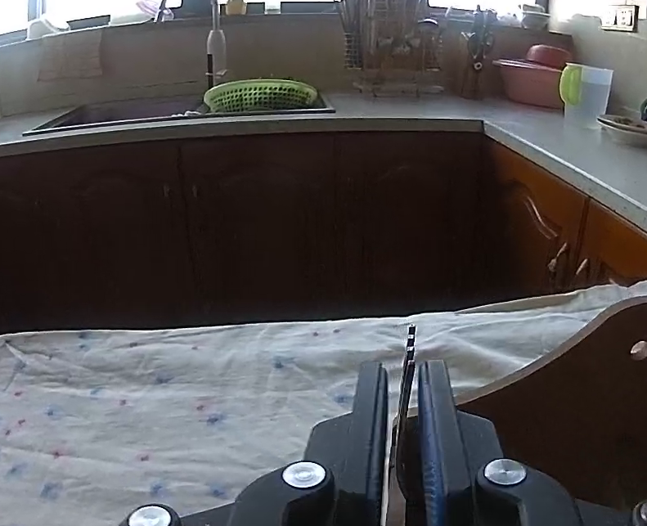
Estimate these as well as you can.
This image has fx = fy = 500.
<question>Find the depth of the point at 82,111. Answer in centimetres. No need to be exact. Write numbers in words.</question>
<answer>one hundred thirty-six centimetres</answer>
<question>The point at 300,274 is how far from the camera? Answer in centimetres. No need to be exact. Write numbers in words.</question>
<answer>one hundred twenty-three centimetres</answer>
<question>What is the depth value of the point at 500,101? Answer in centimetres. No need to be exact. Write numbers in words.</question>
<answer>one hundred thirty-eight centimetres</answer>
<question>Of the two, the point at 469,474 and the point at 96,102, which one is farther back?</question>
<answer>the point at 96,102</answer>
<question>What's the distance to the point at 461,279 from the camera position? Answer in centimetres. No need to be exact. Write numbers in words.</question>
<answer>one hundred twenty-seven centimetres</answer>
<question>So how far away from us is the point at 379,26 in this picture? Answer in centimetres. No need to be exact. Write numbers in words.</question>
<answer>one hundred thirty-one centimetres</answer>
<question>how far the point at 300,274 from the point at 469,474
Answer in centimetres. No need to be exact. Write numbers in words.</question>
<answer>one hundred sixteen centimetres</answer>
